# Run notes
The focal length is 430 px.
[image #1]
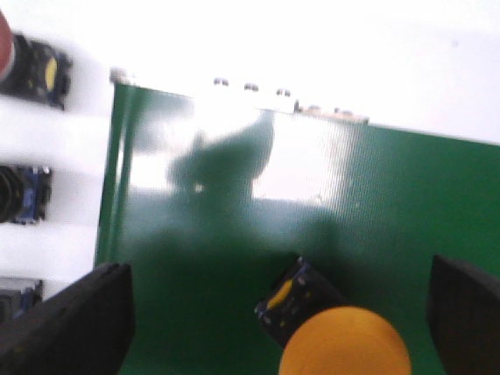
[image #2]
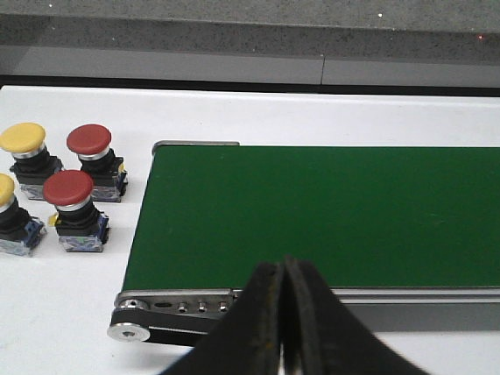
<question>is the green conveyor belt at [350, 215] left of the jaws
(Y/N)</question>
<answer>N</answer>
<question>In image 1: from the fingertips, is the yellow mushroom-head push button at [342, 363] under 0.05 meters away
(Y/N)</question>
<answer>Y</answer>
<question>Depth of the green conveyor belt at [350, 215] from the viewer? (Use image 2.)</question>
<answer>0.355 meters</answer>
